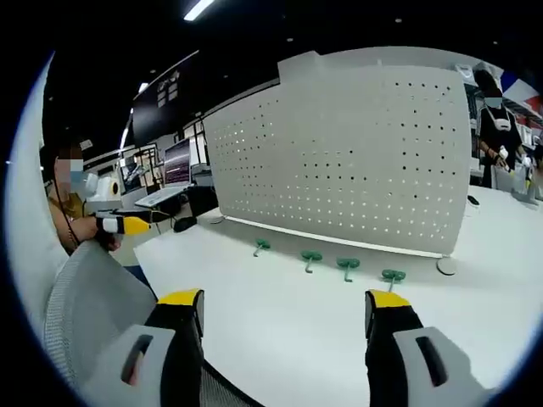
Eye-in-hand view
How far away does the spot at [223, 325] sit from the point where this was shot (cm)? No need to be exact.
22 centimeters
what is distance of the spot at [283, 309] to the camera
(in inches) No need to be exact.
10 inches
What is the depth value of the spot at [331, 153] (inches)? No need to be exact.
13 inches
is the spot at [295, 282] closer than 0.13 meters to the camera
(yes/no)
no
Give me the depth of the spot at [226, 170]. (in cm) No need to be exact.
54 centimeters
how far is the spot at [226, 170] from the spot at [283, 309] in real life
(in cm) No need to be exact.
44 centimeters
